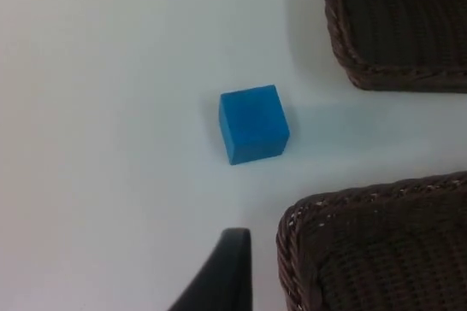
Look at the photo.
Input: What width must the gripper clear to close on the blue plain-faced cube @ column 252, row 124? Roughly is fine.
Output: Roughly 0.06 m.
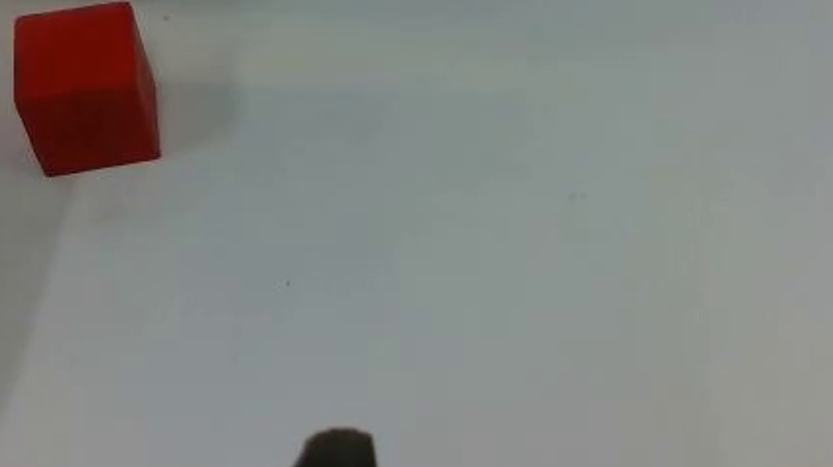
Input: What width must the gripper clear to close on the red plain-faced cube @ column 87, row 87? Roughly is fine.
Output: Roughly 0.06 m.
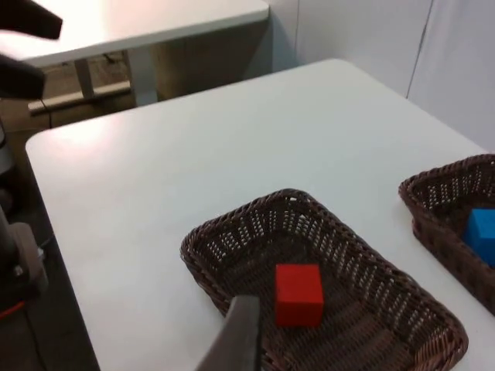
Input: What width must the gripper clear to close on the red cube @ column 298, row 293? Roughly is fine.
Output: Roughly 0.05 m.
